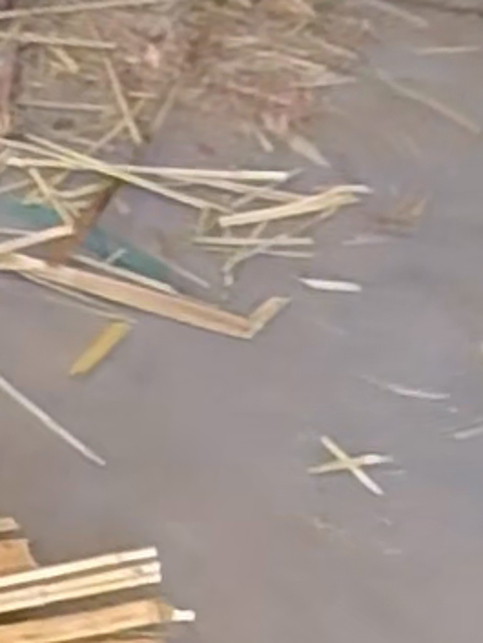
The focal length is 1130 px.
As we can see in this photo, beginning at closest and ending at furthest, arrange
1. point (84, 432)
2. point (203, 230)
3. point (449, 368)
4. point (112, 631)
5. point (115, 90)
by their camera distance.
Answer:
point (112, 631) < point (84, 432) < point (449, 368) < point (203, 230) < point (115, 90)

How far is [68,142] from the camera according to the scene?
3.491 ft

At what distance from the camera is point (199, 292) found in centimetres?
88.2

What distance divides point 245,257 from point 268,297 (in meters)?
0.070

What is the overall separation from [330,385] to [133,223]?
0.827 feet

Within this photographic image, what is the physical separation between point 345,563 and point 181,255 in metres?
0.347

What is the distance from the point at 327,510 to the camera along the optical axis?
69.3 centimetres

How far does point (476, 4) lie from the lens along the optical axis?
4.484 feet

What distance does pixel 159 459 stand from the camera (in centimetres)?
71.7

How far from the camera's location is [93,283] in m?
0.873

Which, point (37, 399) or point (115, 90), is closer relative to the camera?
point (37, 399)

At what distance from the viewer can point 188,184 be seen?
3.297 ft

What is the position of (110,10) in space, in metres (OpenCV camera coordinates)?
(-0.149, -0.351, 1.293)

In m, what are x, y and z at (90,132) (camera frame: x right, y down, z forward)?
(-0.147, -0.183, 1.097)

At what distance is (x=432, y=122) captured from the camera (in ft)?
3.782

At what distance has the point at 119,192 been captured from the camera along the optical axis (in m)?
0.981

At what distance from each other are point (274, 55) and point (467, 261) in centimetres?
40.6

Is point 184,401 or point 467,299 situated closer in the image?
point 184,401

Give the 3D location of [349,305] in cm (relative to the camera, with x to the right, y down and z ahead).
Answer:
(8.3, -1.2, 89.0)

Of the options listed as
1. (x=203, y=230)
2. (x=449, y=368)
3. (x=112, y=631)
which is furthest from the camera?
(x=203, y=230)

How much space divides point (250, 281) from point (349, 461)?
0.214 meters

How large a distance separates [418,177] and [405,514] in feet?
1.462
